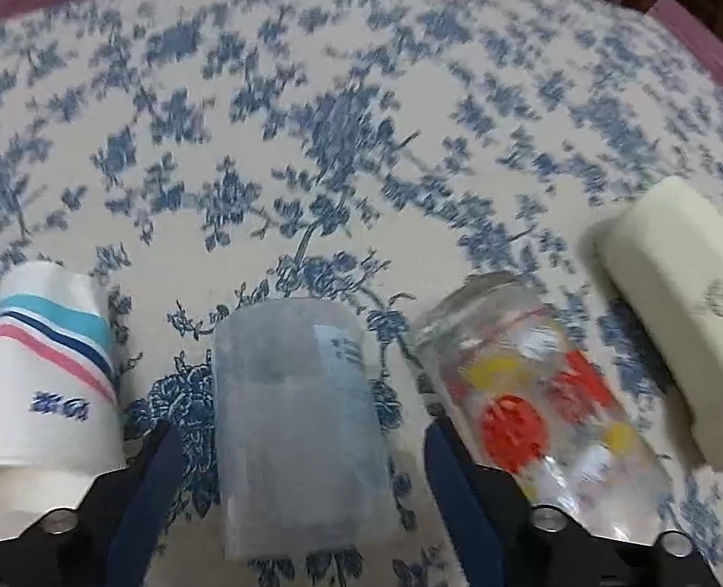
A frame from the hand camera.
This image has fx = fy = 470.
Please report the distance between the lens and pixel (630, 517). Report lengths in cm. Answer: 12.2 cm
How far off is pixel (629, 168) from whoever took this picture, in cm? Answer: 30.6 cm
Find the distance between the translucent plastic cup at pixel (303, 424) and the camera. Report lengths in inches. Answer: 5.3 in
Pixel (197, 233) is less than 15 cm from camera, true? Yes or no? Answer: No
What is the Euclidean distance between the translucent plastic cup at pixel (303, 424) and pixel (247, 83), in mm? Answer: 249 mm
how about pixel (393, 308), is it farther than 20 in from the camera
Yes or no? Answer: No
